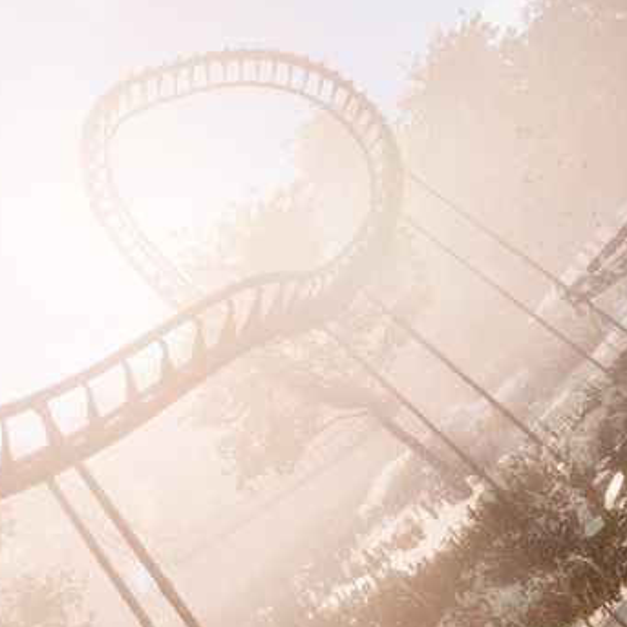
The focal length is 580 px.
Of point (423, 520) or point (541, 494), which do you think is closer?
point (541, 494)

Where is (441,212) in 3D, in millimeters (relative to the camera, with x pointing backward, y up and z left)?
(-67948, 12037, -14537)

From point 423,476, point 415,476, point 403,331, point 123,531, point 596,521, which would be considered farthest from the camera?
point 415,476

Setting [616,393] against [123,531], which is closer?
[123,531]

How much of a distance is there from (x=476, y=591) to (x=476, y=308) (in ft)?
202

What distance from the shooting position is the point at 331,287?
18.4 metres

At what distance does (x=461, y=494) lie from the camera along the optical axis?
30992 millimetres

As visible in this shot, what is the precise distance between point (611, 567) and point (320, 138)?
6780 cm

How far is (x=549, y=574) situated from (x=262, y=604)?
31128mm

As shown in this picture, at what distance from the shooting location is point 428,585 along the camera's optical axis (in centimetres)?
2103

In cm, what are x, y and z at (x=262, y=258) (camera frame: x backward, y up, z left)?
(-3384, 338, 308)

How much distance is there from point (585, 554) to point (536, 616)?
182 cm

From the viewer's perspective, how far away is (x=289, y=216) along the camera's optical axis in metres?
35.2

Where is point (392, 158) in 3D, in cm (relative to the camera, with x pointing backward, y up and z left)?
(-2578, 708, -345)

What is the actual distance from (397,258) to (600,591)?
2168cm

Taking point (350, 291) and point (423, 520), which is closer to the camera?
point (350, 291)

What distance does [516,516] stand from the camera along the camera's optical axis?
19.3m

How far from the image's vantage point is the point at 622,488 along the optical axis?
1651cm

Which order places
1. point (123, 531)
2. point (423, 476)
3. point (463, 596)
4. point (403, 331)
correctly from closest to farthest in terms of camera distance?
point (123, 531)
point (463, 596)
point (403, 331)
point (423, 476)

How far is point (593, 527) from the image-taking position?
934 centimetres

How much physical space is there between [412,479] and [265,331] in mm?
29796

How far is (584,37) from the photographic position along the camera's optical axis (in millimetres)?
78087

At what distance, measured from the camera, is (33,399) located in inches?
422
